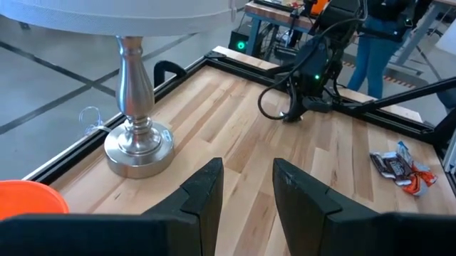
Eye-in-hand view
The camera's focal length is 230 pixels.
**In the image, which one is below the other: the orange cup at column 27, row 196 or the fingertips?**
the orange cup at column 27, row 196

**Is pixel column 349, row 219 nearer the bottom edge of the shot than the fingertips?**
yes

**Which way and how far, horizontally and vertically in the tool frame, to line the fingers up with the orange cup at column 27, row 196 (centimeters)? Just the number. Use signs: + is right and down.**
-24.6, 10.9

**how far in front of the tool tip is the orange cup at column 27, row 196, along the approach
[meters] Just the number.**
0.126

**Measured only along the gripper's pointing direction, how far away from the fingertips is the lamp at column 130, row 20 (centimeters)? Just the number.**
12.1

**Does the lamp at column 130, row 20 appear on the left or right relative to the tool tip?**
left

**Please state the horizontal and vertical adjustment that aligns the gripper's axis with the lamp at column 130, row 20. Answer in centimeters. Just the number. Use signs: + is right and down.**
-9.6, -7.7

